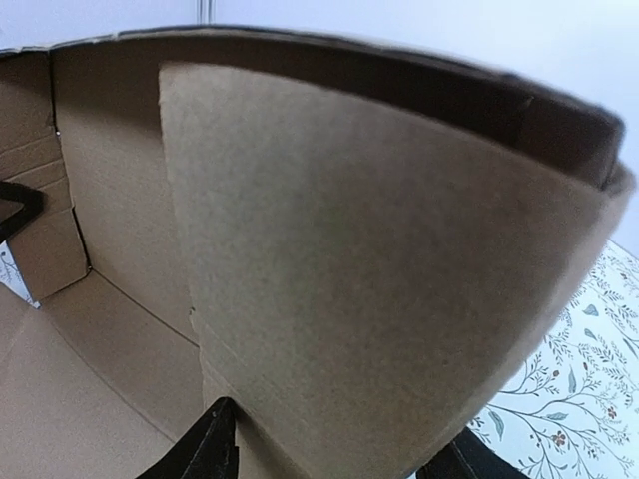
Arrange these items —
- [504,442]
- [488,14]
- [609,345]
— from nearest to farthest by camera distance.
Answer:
1. [504,442]
2. [609,345]
3. [488,14]

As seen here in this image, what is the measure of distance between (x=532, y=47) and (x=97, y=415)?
2.003 feet

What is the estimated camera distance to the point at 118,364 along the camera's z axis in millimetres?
183

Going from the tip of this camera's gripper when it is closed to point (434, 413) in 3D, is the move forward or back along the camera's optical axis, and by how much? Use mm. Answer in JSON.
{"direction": "back", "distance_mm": 39}

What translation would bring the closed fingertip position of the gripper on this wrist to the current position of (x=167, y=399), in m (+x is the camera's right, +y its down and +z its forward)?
(-0.092, 0.043, 0.079)

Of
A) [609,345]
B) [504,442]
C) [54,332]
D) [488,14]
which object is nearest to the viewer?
[54,332]

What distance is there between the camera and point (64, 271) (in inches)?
8.37

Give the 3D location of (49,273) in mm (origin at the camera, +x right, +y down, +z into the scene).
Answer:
(-208, 28, 202)

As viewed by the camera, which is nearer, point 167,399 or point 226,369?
point 226,369

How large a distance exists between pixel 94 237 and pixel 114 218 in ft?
0.155

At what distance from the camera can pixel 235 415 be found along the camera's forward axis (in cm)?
9.1

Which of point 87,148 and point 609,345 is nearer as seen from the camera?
point 87,148

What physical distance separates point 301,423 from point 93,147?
7.11 inches

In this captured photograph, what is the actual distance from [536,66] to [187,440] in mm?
545

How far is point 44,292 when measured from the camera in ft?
0.666

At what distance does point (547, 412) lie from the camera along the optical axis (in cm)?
23.5

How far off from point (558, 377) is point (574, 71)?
0.400 metres

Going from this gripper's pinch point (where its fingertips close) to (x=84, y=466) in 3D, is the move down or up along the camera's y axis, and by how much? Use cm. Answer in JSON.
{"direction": "down", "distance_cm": 8.1}

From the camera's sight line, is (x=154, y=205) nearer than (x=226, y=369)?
No

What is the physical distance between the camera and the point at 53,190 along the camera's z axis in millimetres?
186

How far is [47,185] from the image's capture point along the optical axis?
0.593 ft

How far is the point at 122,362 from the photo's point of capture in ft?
0.606

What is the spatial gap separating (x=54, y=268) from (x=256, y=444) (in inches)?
8.64

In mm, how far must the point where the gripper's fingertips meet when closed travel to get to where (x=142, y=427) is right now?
135

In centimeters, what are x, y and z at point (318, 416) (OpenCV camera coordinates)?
(-0.1, 4.1, 7.1)

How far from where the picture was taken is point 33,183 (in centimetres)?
17.2

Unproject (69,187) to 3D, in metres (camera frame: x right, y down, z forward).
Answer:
(-0.179, -0.036, 0.195)
